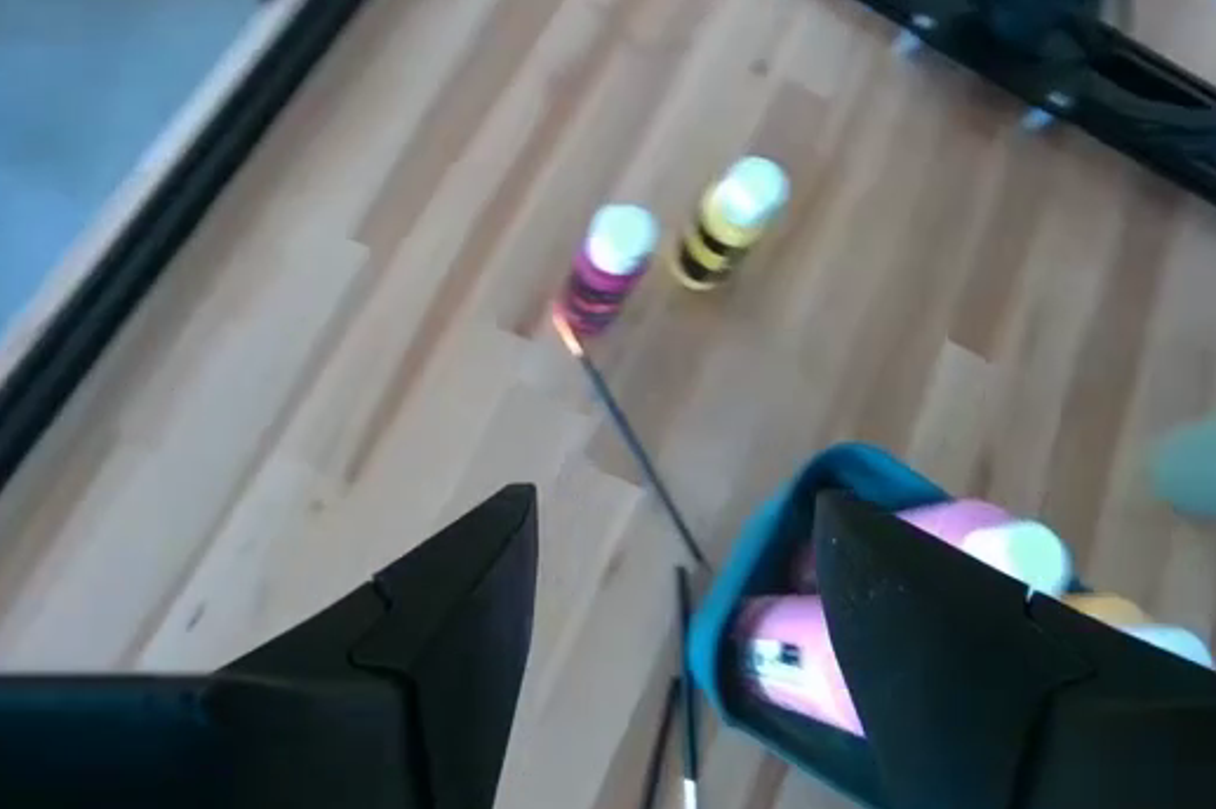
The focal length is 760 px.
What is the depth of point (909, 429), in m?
0.454
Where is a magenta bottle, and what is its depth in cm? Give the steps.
Position in the image: (617, 248)
Edges: (577, 254), (636, 284)
Size in pixels = √((636 − 577)² + (284 − 254)²) = 66 px
Real size ≈ 3.1 cm
Depth = focal length × real size / size in pixels = 760 × 3.1 / 66 = 35.7 cm
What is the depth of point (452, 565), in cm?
7.9
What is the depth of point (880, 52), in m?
0.518
